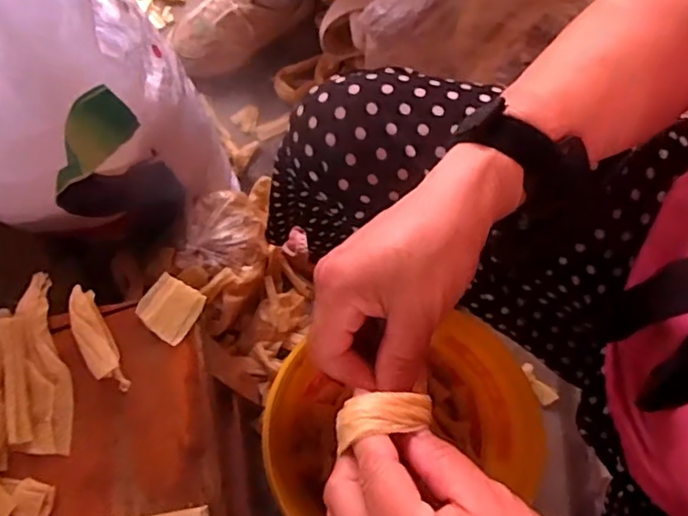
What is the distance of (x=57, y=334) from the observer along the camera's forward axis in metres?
0.391

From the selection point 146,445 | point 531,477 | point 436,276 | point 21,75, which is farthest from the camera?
point 531,477

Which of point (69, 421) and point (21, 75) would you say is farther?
point (21, 75)

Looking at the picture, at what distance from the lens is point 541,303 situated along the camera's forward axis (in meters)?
0.471

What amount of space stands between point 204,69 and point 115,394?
0.663 m

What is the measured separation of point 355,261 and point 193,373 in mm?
160

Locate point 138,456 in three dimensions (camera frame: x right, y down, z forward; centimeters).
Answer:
(-12.5, 12.0, 36.5)

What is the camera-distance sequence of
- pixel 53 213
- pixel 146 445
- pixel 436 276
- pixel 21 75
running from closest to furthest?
pixel 436 276 → pixel 146 445 → pixel 21 75 → pixel 53 213

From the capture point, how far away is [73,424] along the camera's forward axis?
0.374m

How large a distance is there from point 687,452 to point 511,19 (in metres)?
0.535

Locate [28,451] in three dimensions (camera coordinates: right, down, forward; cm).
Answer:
(-19.2, 11.8, 36.6)

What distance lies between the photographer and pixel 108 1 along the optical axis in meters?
0.568

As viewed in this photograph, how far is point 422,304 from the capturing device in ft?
0.903

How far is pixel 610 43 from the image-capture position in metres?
0.304

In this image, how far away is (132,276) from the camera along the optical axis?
78.3cm

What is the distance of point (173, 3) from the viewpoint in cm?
96.6

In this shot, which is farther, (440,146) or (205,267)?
(205,267)

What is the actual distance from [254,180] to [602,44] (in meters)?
0.639

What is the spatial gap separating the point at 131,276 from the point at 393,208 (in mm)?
571

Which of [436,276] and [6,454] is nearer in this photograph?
[436,276]

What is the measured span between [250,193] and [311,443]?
0.357 m

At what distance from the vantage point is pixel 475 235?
0.287 metres

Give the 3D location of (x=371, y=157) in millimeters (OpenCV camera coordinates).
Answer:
(18, -65, 390)
